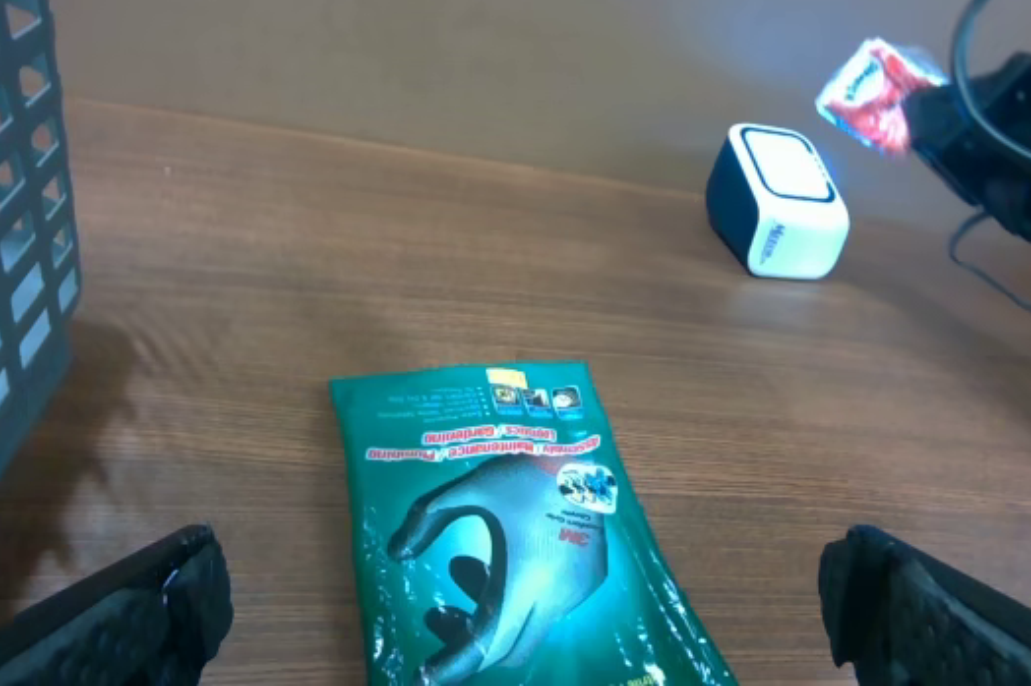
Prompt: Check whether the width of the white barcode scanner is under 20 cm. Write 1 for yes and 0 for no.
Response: 1

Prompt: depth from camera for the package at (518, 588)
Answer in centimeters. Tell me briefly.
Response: About 24.6 cm.

